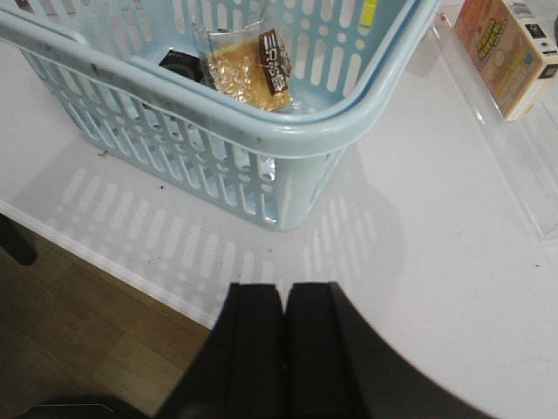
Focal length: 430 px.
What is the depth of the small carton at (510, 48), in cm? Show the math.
True size ≈ 8.2 cm
Edge pixels: (477, 68), (543, 30)
Apparent size = √((543 − 477)² + (68 − 30)²) = 76 px
Distance = focal length × true size / apparent size = 430 × 8.2 / 76 = 46.4 cm
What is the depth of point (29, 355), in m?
1.101
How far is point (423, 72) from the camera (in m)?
0.517
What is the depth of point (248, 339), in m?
0.088
